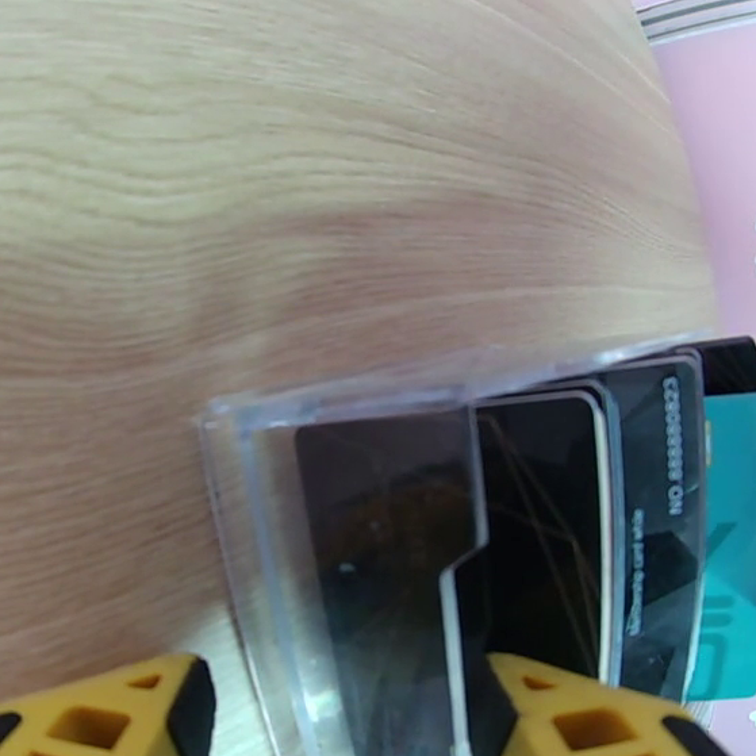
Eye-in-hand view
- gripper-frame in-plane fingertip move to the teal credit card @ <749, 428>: 9.7 cm to the right / 3.0 cm up
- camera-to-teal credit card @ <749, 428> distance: 10.5 cm
